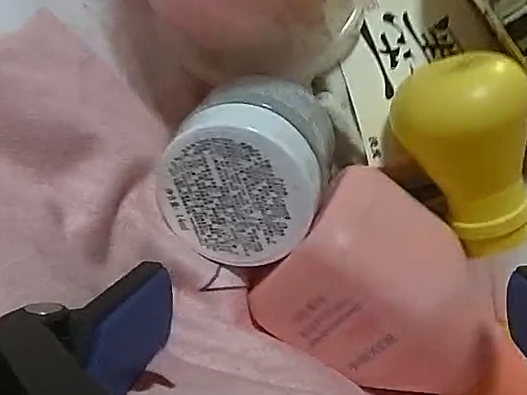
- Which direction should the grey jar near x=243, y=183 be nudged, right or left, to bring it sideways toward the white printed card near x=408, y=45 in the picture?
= right
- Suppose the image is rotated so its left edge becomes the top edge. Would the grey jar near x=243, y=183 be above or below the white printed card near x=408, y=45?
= above
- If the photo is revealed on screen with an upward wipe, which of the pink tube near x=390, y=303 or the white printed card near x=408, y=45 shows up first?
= the pink tube
